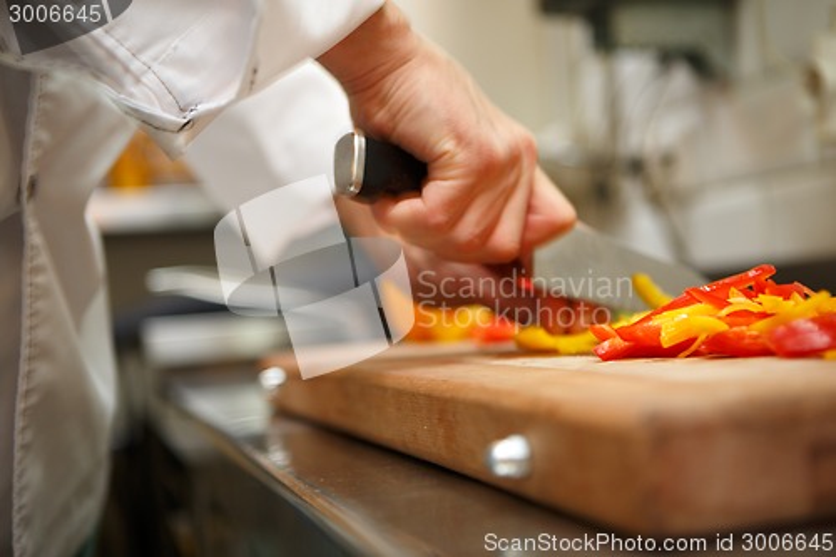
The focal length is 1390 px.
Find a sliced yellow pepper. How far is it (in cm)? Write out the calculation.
Position in the image: (689, 328)
Opposite edges: (659, 335), (724, 323)
Size in the image = √((724 - 659)² + (335 - 323)²) = 66 px
Physical size ≈ 3.3 cm
Distance from the camera = focal length × physical size / size in the image = 1390 × 3.3 / 66 = 69.5 cm
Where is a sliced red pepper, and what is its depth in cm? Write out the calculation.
Position in the image: (688, 298)
Opposite edges: (621, 337), (771, 265)
Size in the image = √((771 - 621)² + (337 - 265)²) = 166 px
Physical size ≈ 8.5 cm
Distance from the camera = focal length × physical size / size in the image = 1390 × 8.5 / 166 = 71.2 cm
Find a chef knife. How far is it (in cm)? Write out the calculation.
Position in the image: (552, 261)
Opposite edges: (335, 154), (696, 285)
Size in the image = √((696 - 335)² + (285 - 154)²) = 384 px
Physical size ≈ 23.4 cm
Distance from the camera = focal length × physical size / size in the image = 1390 × 23.4 / 384 = 84.7 cm
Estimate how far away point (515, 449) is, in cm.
61.3
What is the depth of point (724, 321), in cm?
68.4
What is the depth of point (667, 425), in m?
0.561
